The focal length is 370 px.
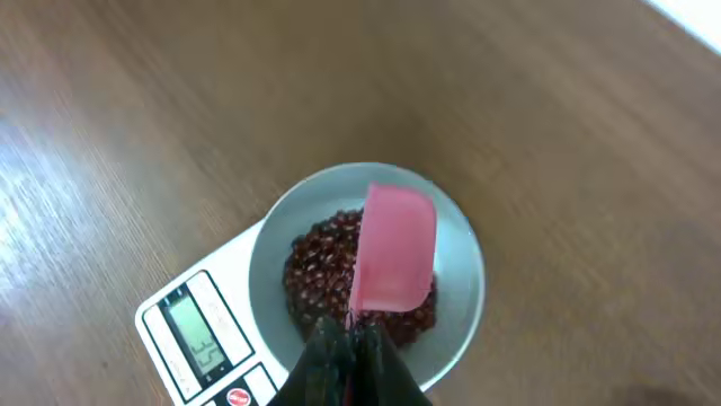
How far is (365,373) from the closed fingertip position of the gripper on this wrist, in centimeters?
2.3

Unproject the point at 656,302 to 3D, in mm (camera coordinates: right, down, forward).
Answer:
(216, 72, 262)

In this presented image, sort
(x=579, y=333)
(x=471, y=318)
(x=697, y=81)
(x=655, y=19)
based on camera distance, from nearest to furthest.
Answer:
(x=471, y=318) < (x=579, y=333) < (x=697, y=81) < (x=655, y=19)

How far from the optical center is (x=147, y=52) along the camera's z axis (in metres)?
0.335

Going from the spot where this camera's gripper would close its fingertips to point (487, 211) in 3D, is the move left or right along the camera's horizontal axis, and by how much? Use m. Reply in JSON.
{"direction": "right", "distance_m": 0.101}

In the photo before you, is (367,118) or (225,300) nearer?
(225,300)

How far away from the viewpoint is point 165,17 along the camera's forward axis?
1.141ft

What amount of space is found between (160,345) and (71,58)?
0.281 metres

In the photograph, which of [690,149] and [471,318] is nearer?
[471,318]

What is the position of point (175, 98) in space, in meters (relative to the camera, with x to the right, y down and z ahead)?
(-0.160, -0.091, 0.319)

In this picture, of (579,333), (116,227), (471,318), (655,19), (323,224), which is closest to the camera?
(471,318)

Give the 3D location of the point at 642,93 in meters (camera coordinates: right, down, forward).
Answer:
(0.249, -0.096, 0.316)

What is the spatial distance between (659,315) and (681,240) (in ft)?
0.203

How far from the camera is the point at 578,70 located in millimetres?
324

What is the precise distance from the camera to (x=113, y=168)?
0.984ft

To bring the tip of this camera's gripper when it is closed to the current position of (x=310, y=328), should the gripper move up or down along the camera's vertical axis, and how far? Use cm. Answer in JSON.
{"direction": "down", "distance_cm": 3.8}

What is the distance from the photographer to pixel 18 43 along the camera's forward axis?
34.1 centimetres

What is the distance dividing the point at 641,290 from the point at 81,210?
433 millimetres

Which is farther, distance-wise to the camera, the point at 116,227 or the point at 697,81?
the point at 697,81

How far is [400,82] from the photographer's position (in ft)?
1.055

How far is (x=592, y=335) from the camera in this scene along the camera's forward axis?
0.838 ft

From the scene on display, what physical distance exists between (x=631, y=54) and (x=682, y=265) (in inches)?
7.49

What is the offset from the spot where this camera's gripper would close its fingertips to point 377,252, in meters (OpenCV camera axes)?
(0.006, -0.021, 0.010)

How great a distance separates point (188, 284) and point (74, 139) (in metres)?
0.177

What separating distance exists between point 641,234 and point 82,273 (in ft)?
1.398

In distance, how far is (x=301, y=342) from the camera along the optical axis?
0.666 feet

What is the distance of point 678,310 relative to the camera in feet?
0.853
